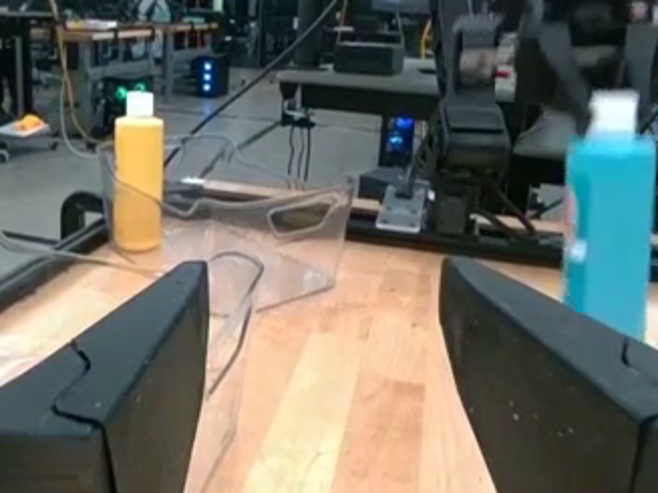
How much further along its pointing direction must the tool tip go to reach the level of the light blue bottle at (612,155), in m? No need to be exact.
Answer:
That'd be 0.26 m.
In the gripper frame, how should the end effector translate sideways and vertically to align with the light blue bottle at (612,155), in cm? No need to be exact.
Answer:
It's 19 cm right and 7 cm down.
